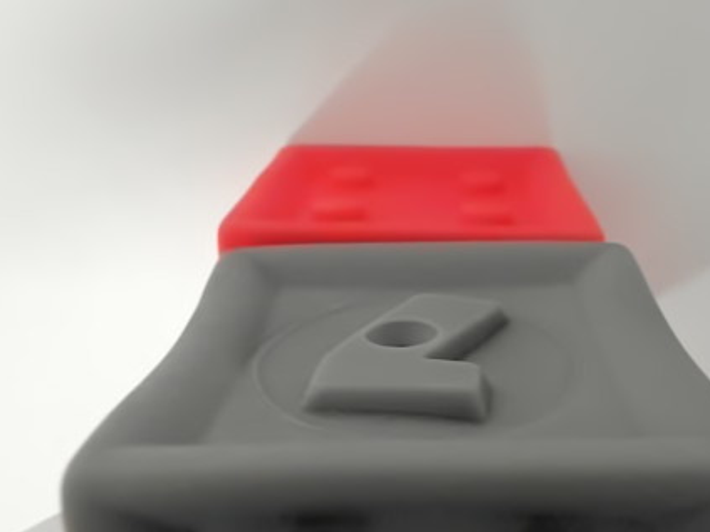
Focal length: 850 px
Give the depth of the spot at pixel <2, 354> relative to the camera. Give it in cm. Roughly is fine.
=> About 19 centimetres.
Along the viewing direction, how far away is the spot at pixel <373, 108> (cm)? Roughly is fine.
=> Somewhere near 16 centimetres.
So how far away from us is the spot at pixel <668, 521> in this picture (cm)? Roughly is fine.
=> The camera is 7 centimetres from the spot at pixel <668, 521>.
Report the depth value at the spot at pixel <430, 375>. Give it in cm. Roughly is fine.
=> Roughly 8 centimetres.
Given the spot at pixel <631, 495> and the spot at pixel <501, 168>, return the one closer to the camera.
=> The spot at pixel <631, 495>, it seems.
